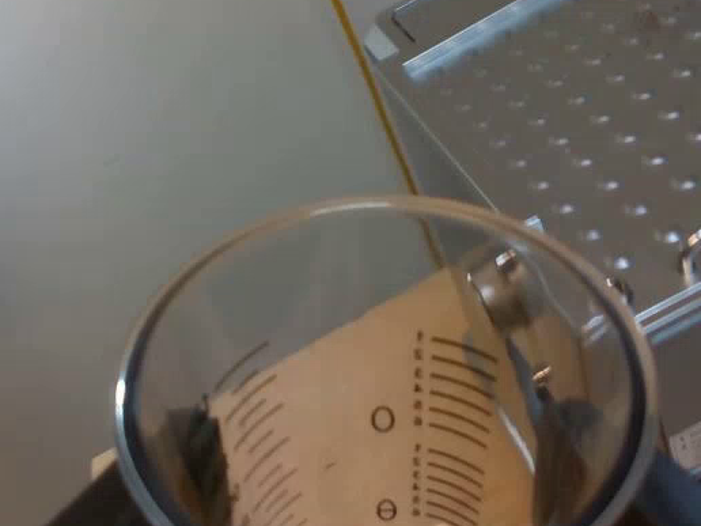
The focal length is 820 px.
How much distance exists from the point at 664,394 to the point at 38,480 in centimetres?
132.1

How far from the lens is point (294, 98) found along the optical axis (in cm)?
110.4

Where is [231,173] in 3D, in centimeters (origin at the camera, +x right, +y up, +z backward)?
(-16.5, 12.4, -114.4)

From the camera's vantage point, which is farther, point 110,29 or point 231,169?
point 231,169

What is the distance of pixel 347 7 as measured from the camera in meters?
1.059

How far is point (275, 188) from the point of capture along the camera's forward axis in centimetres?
116.4

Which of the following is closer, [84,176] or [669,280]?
[669,280]

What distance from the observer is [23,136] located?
3.466 feet

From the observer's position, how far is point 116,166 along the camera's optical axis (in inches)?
43.68

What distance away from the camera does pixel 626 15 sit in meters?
0.368

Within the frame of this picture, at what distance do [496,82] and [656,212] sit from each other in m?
0.121

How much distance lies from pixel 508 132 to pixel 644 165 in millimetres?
62

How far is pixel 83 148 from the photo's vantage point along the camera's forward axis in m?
1.086

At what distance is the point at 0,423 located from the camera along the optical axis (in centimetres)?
131.1

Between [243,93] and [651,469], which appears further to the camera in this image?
[243,93]

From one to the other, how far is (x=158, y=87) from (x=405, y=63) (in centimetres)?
72.5

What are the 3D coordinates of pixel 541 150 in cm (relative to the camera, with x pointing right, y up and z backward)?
(7.4, 4.4, -32.1)
